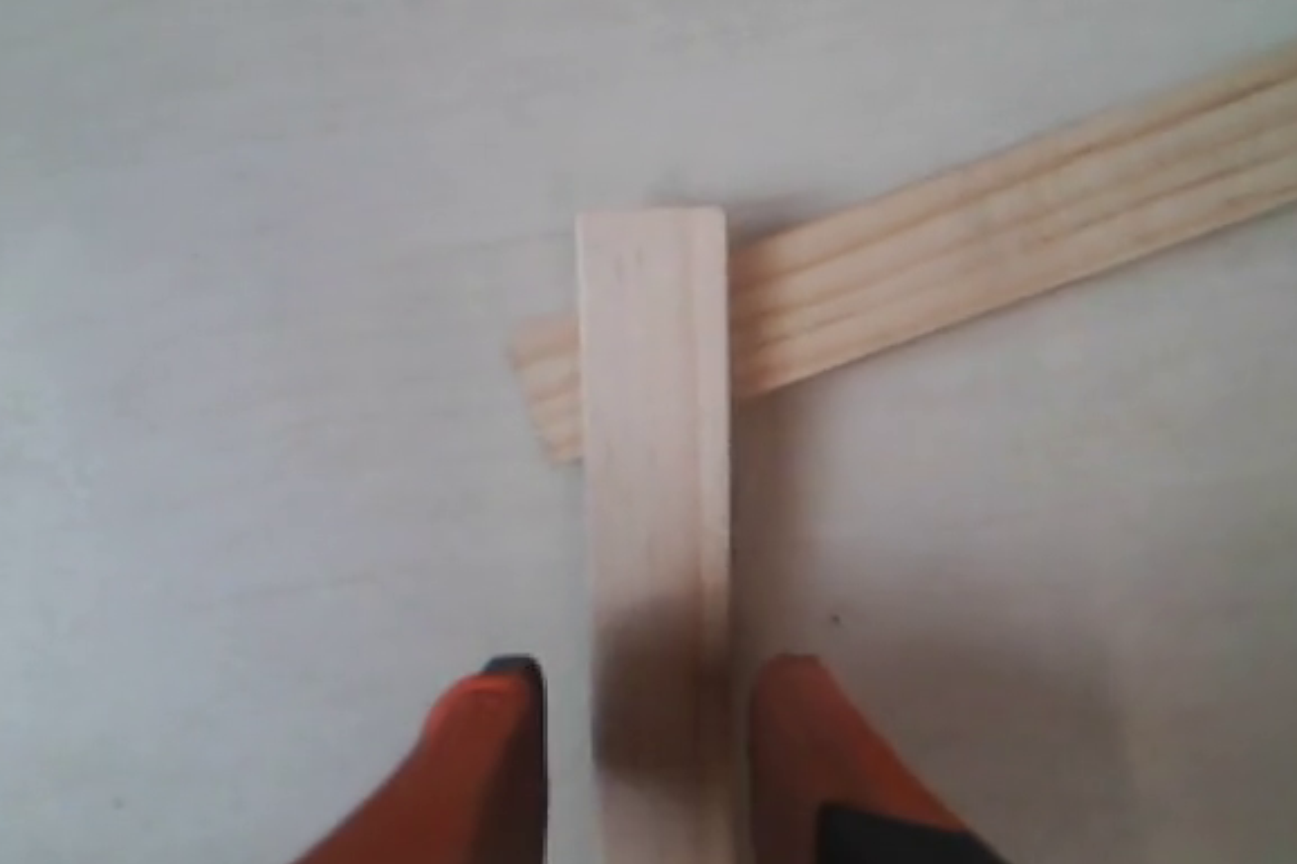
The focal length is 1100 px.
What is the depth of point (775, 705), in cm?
10.4
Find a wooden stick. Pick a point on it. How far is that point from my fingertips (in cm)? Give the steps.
Where the fingertips would meet: at (657, 736), depth ≈ 12.0 cm
Wooden stick: at (1163, 171), depth ≈ 13.7 cm
Ahead = object depth − fingertip depth = 13.7 − 12.0 = 1.7 cm
Right of the fingertips ≈ 6.2 cm
Down from the fingertips ≈ -6.5 cm
Total distance = √(ahead² + right² + down²) = √(1.7² + 6.2² + (-6.5)²) = 9.1 cm
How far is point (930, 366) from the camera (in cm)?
13.9
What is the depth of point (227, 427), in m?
0.14
